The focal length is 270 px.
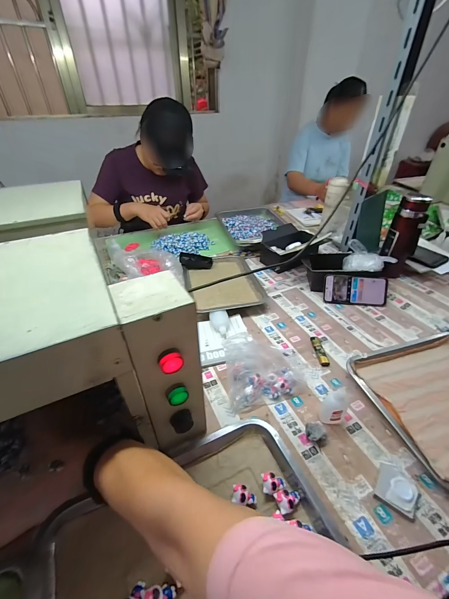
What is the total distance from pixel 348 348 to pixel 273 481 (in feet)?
1.13

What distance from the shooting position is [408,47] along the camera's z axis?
1.749 ft

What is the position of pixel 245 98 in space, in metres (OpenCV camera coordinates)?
(0.163, -1.560, 2.075)

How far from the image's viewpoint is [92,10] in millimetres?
1416

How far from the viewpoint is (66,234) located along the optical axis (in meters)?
0.43

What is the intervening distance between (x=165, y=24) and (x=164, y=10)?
0.06 meters

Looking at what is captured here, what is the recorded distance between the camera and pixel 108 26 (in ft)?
4.83

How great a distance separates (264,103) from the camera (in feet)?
6.66

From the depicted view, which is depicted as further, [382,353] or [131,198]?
[131,198]

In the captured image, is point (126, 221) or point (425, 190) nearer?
point (126, 221)

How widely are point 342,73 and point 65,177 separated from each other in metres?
1.88

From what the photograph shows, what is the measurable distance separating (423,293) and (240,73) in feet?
6.94

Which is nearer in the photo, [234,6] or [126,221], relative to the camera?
[126,221]

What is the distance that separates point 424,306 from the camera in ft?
2.26

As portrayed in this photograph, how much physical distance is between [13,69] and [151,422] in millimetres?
2144

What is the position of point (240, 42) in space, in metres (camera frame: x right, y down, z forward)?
(0.112, -1.762, 1.830)

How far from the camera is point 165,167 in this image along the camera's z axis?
39.98 inches

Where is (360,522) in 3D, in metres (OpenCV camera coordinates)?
(0.183, 0.299, 0.359)

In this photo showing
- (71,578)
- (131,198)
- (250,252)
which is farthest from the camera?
(131,198)

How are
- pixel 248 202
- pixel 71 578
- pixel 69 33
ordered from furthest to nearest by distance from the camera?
pixel 248 202 > pixel 69 33 > pixel 71 578

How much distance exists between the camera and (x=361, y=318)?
0.68 metres

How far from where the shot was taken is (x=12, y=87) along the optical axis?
1532 mm

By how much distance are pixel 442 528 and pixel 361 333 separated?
369 millimetres
